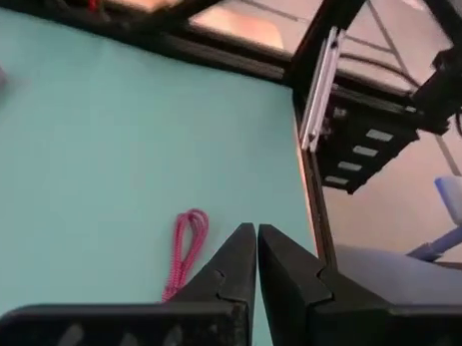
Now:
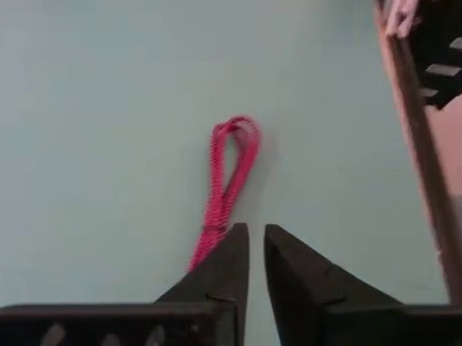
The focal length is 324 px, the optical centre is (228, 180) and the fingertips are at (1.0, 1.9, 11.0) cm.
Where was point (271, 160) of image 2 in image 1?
[214, 242]
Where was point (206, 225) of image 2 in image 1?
[168, 286]
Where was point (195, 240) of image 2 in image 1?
[159, 296]
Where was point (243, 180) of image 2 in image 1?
[196, 255]
